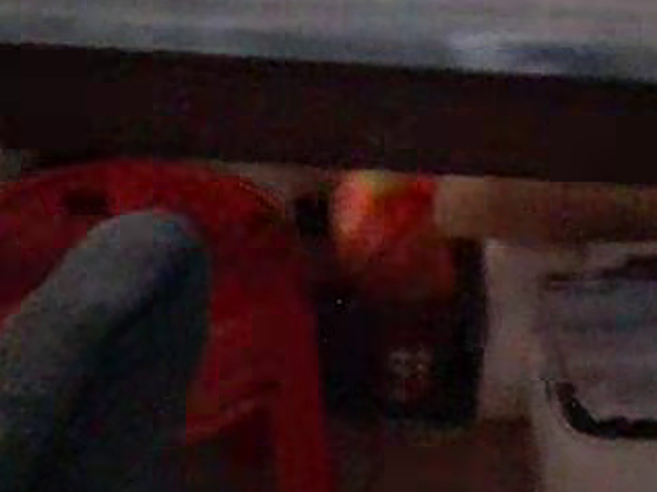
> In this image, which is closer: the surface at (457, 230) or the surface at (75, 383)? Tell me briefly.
The surface at (75, 383), I think.
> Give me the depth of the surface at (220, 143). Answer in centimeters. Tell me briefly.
Its depth is about 46.7 cm.
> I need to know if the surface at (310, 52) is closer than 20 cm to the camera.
nope
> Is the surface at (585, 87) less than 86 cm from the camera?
yep
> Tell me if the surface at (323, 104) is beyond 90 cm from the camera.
nope
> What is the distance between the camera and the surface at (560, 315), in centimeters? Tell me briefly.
Its depth is about 95.1 cm.
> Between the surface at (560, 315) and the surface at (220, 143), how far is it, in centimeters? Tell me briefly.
Roughly 60.1 cm.
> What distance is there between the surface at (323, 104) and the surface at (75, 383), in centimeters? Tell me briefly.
roughly 38.0 cm
